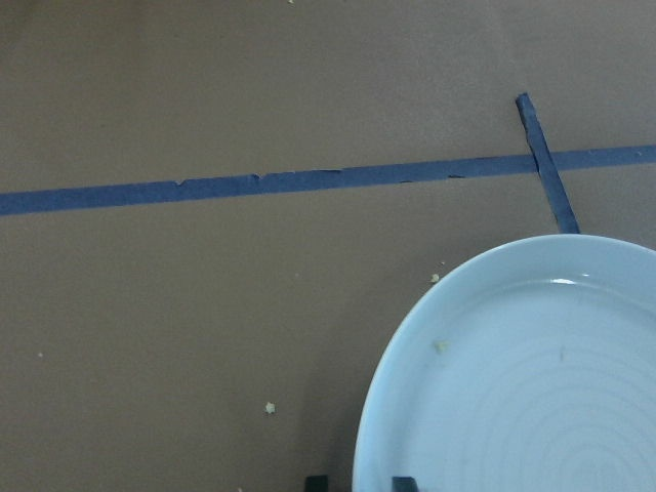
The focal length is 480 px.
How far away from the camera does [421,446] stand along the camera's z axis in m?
0.17

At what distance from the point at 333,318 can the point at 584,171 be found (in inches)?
5.66

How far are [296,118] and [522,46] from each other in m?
0.13

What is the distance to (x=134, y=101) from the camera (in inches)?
8.27

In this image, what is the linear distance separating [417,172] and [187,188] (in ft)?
0.33

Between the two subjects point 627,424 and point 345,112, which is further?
point 345,112

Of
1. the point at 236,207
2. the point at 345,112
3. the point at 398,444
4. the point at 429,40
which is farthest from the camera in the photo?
the point at 429,40

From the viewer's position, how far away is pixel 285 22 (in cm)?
24.0

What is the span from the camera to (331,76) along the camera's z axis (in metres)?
0.23

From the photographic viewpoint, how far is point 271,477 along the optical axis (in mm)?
161

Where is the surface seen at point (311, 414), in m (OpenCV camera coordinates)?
(-0.006, 0.059, 0.171)

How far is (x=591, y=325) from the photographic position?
0.19 metres

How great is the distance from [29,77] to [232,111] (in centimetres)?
8.9

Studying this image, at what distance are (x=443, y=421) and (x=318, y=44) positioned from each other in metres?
0.18

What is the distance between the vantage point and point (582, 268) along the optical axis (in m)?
0.19

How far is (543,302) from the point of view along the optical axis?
0.19 meters

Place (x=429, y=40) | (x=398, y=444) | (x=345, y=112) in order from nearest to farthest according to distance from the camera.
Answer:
(x=398, y=444)
(x=345, y=112)
(x=429, y=40)

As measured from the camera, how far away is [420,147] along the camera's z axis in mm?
222

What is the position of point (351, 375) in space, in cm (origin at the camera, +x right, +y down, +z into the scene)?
(0.8, 4.7, 17.8)

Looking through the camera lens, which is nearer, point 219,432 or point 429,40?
point 219,432

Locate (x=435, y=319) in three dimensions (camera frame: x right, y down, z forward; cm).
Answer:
(3.9, 2.6, 17.6)

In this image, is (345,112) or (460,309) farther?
(345,112)

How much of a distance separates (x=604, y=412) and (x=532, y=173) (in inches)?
4.23
